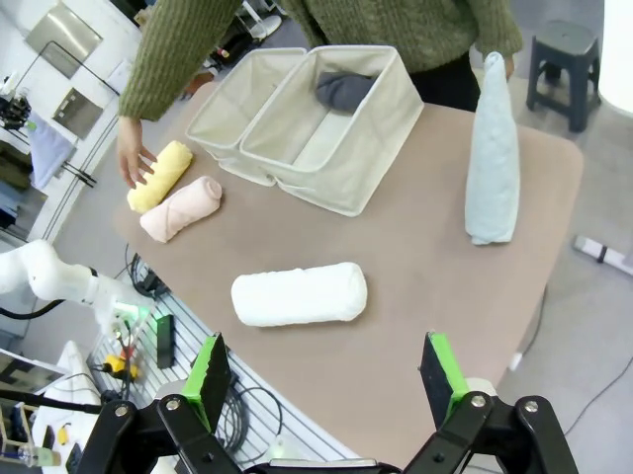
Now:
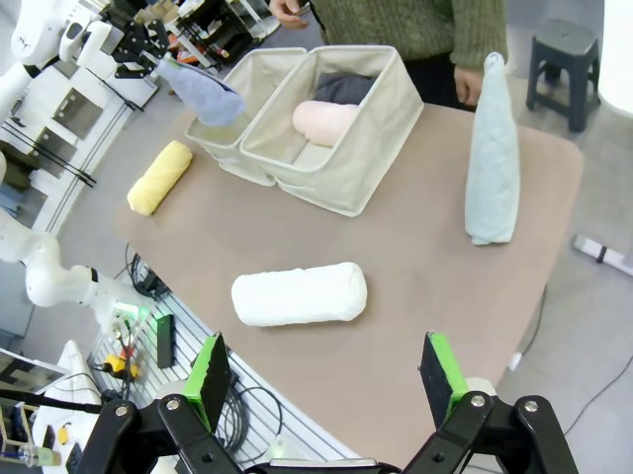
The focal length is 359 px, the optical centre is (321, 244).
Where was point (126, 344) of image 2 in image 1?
[125, 344]
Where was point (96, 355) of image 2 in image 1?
[96, 355]
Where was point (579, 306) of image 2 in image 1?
[579, 306]
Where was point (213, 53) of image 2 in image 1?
[213, 54]
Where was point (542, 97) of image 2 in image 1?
[542, 97]
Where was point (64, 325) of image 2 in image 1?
[64, 325]
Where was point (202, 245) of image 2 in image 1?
[202, 245]
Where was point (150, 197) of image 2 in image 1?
[150, 196]
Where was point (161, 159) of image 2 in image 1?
[161, 159]
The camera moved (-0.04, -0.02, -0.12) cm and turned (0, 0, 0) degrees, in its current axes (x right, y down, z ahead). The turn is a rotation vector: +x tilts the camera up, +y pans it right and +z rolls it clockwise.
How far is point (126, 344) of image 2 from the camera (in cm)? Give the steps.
Same point in image 1: (125, 344)
Lens distortion: too large to triangulate
Depth by eye ~ 96.3 cm
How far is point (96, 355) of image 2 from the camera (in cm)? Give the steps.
Same point in image 1: (96, 355)
Lens distortion: too large to triangulate
Depth by eye ~ 107.7 cm
